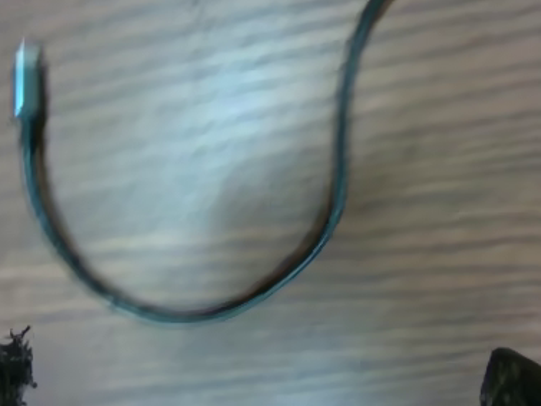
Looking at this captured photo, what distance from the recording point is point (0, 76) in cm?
20.1

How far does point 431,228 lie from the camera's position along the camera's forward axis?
0.201m

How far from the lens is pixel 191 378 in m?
0.218

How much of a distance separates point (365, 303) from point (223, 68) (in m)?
0.119

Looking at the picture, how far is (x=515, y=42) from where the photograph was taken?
0.187 m

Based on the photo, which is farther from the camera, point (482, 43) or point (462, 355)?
point (462, 355)

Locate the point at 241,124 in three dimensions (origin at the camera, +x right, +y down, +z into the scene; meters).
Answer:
(-0.012, -0.034, 0.198)

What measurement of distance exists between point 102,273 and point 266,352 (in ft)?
0.274

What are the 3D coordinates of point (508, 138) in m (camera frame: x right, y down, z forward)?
(0.098, -0.027, 0.194)

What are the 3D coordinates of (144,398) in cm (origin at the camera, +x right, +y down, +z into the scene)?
(-6.1, 9.4, 22.1)

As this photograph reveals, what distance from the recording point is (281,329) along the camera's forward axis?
212mm

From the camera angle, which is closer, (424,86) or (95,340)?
(424,86)

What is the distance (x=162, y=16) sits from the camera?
0.634 feet

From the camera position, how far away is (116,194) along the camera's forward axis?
206mm

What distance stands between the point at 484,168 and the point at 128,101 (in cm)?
15.3

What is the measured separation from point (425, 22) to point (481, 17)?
22 mm

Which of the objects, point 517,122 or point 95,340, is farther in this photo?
point 95,340

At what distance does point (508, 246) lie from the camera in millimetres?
201

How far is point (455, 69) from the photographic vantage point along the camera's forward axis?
190 mm

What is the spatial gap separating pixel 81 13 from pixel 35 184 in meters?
0.077

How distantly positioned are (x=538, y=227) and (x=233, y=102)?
14.0 cm
